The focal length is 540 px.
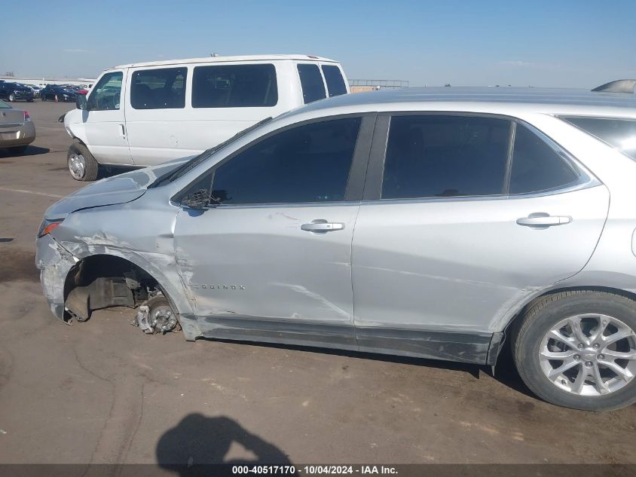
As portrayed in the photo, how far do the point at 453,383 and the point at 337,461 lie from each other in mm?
1083

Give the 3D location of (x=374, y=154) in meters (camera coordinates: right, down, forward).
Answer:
(0.35, -0.51, 3.30)

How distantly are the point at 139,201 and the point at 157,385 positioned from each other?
1.26m

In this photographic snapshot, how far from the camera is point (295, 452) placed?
115 inches

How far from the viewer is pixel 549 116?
10.1 feet

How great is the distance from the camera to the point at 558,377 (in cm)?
322

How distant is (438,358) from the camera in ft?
11.0

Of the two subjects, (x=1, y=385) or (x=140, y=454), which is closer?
(x=140, y=454)

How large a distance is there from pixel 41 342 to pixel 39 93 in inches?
1993

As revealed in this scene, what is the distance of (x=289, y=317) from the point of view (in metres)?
3.52

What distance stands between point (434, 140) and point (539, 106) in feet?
2.06

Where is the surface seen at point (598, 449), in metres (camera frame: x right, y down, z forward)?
(1.52, 1.15, 2.91)

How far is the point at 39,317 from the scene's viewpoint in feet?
14.8

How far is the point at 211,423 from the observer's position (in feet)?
10.4

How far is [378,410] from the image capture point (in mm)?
3269

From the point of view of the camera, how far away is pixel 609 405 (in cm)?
318

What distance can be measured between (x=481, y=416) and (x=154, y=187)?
2.67 metres

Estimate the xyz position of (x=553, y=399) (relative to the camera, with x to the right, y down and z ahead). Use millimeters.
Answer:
(1426, 977, 3251)

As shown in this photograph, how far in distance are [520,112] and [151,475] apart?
2.85 metres

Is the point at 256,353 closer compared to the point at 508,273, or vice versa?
the point at 508,273

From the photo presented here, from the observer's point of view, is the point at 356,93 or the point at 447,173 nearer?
the point at 447,173
